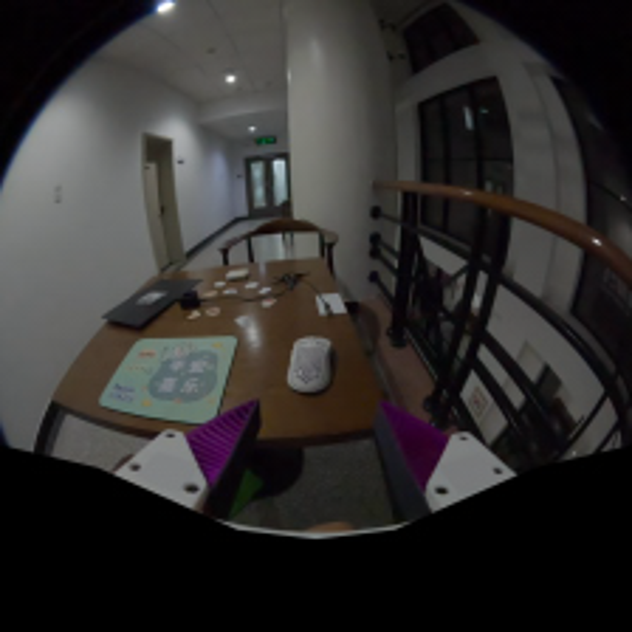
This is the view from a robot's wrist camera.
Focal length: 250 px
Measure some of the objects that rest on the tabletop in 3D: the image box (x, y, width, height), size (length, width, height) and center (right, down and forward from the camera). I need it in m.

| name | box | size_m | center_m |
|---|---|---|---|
| white computer mouse | [288, 336, 45, 56] | [0.090, 0.060, 0.037] | [-0.006, 0.077, 0.380] |

